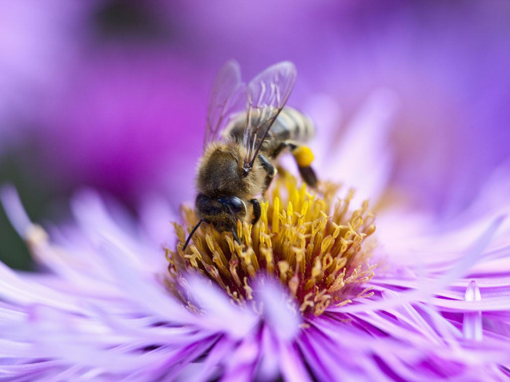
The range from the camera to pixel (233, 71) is 78 mm.
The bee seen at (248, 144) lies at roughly 68 mm from the camera.
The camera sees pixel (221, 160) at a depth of 67 mm.
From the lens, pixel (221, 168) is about 67 mm away.
